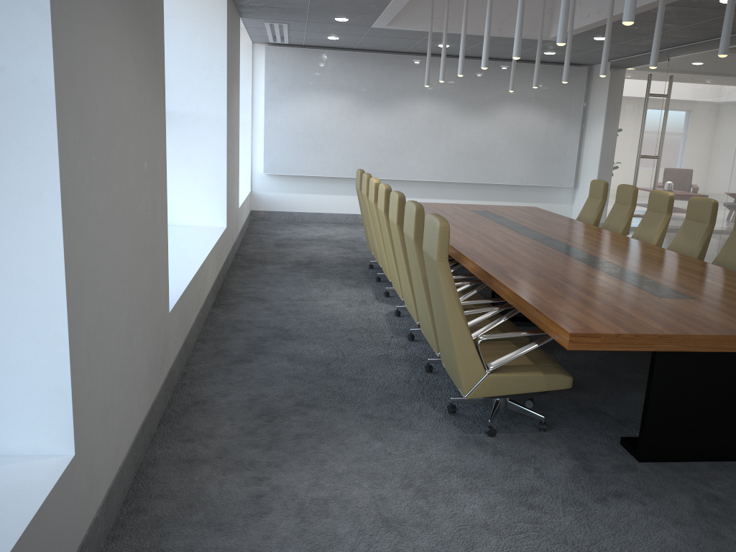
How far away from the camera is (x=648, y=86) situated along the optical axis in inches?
424

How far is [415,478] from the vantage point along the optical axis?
3628 mm

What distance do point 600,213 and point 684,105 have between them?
2.70m

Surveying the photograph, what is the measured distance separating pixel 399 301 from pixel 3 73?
5577 millimetres

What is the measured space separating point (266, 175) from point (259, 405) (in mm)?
9262

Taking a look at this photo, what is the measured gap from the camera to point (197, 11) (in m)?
7.71

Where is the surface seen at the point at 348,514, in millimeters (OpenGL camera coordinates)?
(-97, -1219, -3251)

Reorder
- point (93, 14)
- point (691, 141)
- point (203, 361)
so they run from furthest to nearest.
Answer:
point (691, 141) → point (203, 361) → point (93, 14)

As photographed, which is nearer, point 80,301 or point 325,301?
point 80,301

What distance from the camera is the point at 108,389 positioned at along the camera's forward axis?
2.97m

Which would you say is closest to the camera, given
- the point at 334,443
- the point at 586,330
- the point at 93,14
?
the point at 93,14

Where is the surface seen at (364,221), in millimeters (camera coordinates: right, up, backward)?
(-55, 766, -8881)

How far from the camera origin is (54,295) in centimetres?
238

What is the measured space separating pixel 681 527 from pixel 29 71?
3601mm

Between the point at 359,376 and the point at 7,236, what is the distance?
3.20 meters

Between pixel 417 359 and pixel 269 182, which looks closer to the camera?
pixel 417 359

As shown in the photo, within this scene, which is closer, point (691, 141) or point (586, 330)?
point (586, 330)

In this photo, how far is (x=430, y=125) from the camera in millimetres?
13086

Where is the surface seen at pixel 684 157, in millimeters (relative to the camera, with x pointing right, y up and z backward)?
(4991, 1875, -10048)

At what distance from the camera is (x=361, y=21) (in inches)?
372

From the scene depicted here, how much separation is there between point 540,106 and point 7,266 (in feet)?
40.9

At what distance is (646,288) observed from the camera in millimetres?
4660

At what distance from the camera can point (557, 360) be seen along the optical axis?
18.7ft
